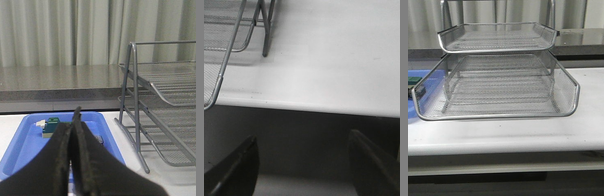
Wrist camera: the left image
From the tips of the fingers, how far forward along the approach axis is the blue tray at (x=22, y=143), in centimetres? 35.2 cm more.
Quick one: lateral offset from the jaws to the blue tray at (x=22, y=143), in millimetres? Around 123 mm left.
